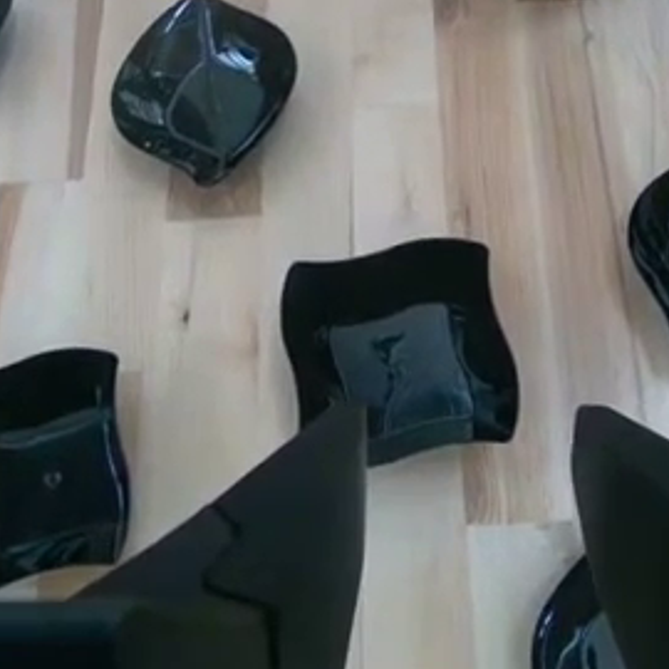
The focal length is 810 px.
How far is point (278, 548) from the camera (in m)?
0.066
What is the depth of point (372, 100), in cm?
40.1
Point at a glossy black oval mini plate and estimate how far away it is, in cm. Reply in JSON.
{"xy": [397, 345], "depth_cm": 33.4}
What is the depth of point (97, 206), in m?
0.386
